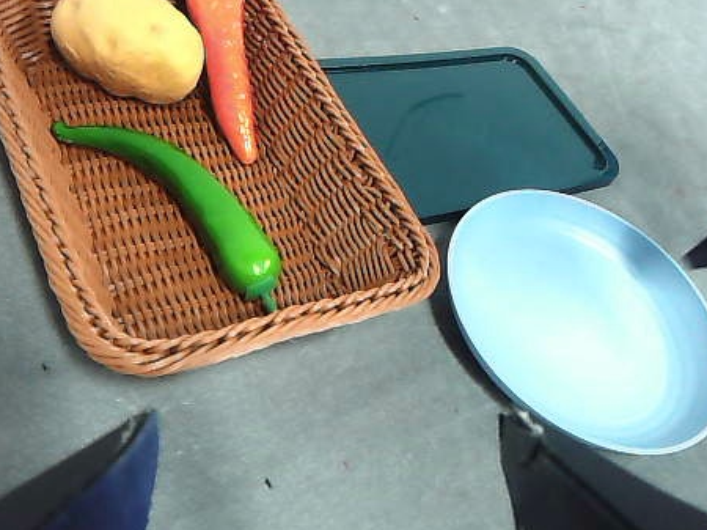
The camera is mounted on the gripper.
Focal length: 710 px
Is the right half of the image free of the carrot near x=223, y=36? yes
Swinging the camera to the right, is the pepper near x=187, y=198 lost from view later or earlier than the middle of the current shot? earlier
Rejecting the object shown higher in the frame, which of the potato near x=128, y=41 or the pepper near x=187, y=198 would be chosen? the pepper
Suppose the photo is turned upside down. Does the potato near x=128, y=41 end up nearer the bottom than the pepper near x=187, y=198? yes
